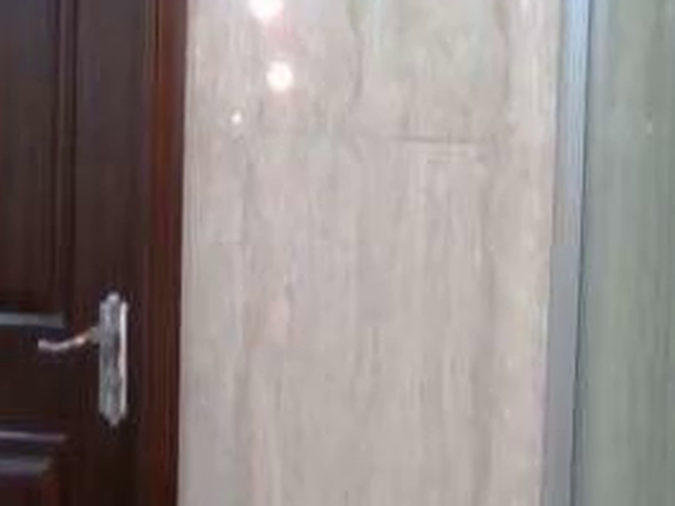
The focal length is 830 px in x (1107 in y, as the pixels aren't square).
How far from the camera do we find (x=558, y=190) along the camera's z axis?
4.008 ft

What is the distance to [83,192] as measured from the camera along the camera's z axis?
50.51 inches

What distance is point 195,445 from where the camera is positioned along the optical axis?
3.862 ft

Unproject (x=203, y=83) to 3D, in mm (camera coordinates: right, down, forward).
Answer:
(-196, -182, 1211)

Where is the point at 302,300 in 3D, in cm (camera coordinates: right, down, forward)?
(-5.2, 5.2, 120.2)

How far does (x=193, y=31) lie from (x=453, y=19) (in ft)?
1.22

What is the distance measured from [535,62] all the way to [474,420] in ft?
1.27

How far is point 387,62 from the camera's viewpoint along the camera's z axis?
1.23 m

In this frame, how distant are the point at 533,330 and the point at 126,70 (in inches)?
26.69

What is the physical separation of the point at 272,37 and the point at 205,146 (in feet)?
0.49

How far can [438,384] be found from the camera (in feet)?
3.98

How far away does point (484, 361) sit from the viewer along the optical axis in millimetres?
1220

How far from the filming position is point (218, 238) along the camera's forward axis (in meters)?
1.20

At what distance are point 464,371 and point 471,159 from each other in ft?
0.74

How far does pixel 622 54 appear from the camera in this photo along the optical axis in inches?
46.00

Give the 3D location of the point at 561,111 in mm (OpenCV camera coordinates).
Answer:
(306, -144, 1229)

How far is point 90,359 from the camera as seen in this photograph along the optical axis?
126.8cm

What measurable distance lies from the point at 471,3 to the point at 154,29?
0.45 m
